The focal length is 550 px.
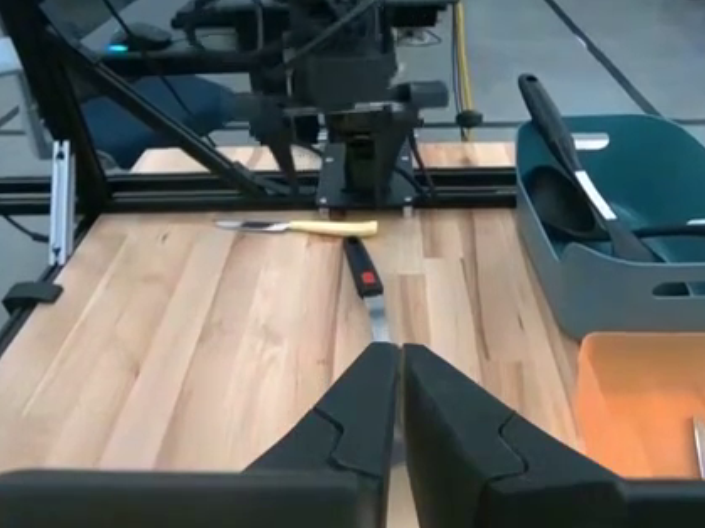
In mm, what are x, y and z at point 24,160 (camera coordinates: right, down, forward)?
(-1616, -509, 2675)

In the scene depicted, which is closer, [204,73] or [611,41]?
[204,73]

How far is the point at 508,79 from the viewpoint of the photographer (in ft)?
10.802

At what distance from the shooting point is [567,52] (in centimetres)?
359.8

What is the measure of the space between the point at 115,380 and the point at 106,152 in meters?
1.172

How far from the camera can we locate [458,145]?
0.834m

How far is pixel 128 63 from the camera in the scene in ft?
3.513

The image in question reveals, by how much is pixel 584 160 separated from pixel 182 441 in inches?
21.39

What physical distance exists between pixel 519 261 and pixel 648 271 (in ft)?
0.635

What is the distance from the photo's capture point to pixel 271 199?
0.712 metres

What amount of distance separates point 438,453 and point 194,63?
1.132m

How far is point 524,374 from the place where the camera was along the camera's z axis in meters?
0.492

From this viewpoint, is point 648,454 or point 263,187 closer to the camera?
point 648,454

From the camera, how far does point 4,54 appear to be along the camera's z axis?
1.470 m

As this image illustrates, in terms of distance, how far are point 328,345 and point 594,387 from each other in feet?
0.781

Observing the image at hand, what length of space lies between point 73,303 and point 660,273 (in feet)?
1.886

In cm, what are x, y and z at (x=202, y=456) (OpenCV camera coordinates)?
(-12.2, 15.7, 44.1)

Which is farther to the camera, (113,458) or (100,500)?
(113,458)

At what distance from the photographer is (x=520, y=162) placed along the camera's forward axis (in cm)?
62.9

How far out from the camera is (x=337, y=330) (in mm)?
546

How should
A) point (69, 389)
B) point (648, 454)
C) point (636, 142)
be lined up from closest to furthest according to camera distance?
point (648, 454)
point (69, 389)
point (636, 142)

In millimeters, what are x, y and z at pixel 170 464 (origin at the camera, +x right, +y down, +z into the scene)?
(-146, 162, 435)

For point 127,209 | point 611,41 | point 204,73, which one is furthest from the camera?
point 611,41
